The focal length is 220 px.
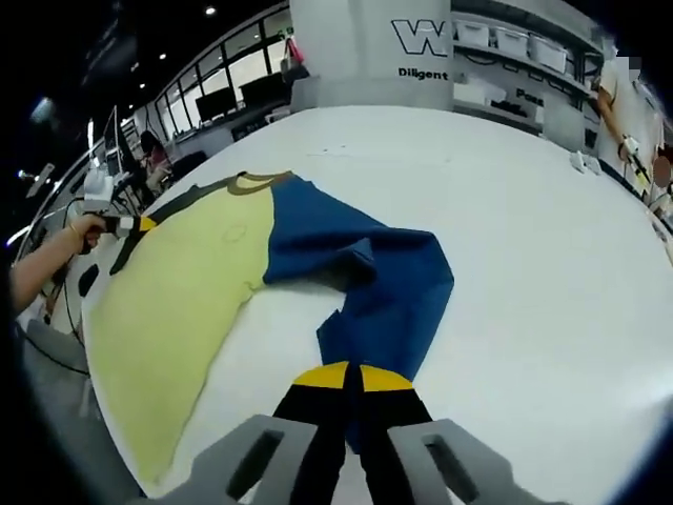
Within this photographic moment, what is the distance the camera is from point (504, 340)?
13.0cm

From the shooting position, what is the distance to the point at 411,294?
0.519 feet

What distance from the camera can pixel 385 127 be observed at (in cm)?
48.7

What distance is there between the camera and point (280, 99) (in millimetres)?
1875

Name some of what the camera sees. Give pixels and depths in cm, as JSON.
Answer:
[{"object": "blue sleeve", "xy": [380, 284], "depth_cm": 16.7}, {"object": "broad white table", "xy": [525, 209], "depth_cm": 22.5}]

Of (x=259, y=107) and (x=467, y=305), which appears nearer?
(x=467, y=305)

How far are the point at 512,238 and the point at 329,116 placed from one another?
74.0 centimetres

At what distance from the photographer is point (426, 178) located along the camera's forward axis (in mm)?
285

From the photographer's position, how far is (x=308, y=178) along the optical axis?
321 mm

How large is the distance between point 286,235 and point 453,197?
0.207 meters

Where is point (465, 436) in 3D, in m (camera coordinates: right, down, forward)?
(0.036, 0.053, 0.046)

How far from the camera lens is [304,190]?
0.285 meters

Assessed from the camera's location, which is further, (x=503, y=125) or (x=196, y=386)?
(x=503, y=125)

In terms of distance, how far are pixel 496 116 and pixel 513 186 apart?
185.9 centimetres

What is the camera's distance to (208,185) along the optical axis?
382 mm

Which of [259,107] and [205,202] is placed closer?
[205,202]

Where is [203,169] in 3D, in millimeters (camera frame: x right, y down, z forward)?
(-422, -272, 498)

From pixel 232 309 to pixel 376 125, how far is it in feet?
1.815
